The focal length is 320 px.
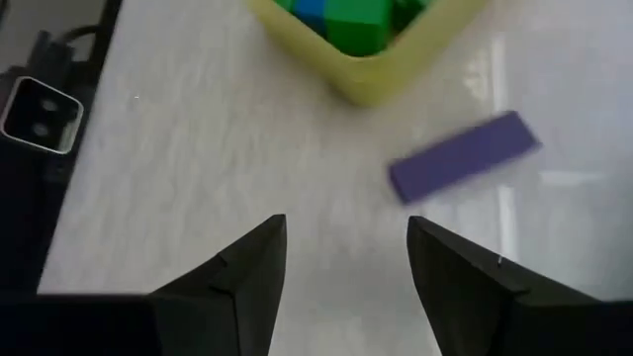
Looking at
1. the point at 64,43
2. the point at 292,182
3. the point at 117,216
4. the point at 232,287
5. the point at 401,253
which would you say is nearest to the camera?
the point at 232,287

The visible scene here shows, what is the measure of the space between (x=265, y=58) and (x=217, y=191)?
101mm

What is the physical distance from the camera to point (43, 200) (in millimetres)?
236

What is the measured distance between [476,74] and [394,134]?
2.48 inches

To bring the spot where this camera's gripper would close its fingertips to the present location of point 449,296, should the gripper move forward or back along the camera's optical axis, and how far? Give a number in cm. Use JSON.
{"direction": "back", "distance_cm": 2.8}

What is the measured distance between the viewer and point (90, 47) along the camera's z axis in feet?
0.865

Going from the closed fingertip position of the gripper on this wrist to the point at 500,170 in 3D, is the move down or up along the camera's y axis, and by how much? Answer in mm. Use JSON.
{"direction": "up", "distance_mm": 23}

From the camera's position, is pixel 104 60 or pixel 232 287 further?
pixel 104 60

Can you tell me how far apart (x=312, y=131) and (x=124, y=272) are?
0.524 ft

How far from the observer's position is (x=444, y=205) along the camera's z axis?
185mm

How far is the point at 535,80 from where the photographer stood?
0.190 m

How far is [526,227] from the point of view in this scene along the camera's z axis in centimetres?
17.3

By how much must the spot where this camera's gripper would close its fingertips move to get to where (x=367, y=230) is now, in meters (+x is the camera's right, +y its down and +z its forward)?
(0.020, 0.012, 0.082)

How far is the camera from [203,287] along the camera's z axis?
61 mm

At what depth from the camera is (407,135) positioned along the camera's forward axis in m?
0.199

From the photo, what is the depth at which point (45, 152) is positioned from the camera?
0.222 metres

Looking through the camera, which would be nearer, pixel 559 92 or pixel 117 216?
pixel 559 92

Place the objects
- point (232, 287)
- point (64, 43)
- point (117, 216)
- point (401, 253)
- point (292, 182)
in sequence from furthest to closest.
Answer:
point (64, 43)
point (117, 216)
point (292, 182)
point (401, 253)
point (232, 287)

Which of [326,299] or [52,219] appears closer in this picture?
[326,299]

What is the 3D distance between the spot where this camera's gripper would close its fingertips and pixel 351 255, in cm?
8.5

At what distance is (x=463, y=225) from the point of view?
18.0 centimetres

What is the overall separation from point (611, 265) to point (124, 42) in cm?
36.2

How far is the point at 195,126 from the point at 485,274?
213 millimetres

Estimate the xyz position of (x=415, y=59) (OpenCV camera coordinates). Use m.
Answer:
(0.060, -0.071, 0.191)

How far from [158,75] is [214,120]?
0.216 ft

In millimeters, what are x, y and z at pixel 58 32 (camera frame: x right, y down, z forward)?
(-213, -122, 266)

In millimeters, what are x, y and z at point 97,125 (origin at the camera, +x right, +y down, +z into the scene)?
(-171, -42, 251)
